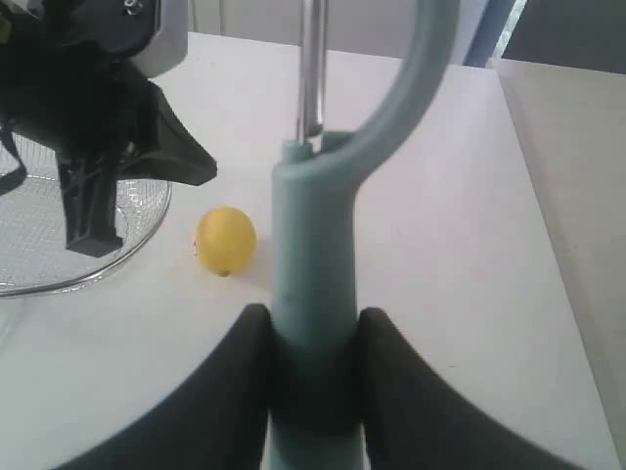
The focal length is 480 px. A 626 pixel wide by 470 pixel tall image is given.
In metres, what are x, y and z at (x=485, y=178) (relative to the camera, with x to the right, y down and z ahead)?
(0.210, -0.042, 0.585)

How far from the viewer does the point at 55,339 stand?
40.8 centimetres

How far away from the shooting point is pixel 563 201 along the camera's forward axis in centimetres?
57.9

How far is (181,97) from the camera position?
62.8 centimetres

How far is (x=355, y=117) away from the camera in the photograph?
2.089 ft

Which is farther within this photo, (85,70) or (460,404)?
(85,70)

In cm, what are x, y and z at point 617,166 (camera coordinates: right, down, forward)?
(39.5, -6.0, 62.9)

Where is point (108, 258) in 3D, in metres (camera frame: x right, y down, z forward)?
(-0.193, 0.043, 0.459)

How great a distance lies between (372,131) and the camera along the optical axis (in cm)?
9.6

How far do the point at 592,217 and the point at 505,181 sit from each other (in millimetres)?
104

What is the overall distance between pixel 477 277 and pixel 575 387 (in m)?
0.12

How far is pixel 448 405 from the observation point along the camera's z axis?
76mm

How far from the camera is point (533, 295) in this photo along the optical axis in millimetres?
483

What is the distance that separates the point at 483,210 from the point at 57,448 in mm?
464

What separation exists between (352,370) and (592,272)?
1.638ft

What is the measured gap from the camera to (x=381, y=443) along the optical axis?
86mm

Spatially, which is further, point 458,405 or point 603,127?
point 603,127

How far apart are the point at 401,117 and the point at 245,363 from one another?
0.06 meters

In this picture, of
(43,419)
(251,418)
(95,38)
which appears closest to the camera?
(251,418)

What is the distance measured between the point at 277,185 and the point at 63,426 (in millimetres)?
361

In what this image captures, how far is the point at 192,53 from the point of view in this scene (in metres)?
0.69

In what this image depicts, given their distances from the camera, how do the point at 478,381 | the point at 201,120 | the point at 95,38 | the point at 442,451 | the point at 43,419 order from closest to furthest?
the point at 442,451 < the point at 95,38 < the point at 43,419 < the point at 478,381 < the point at 201,120
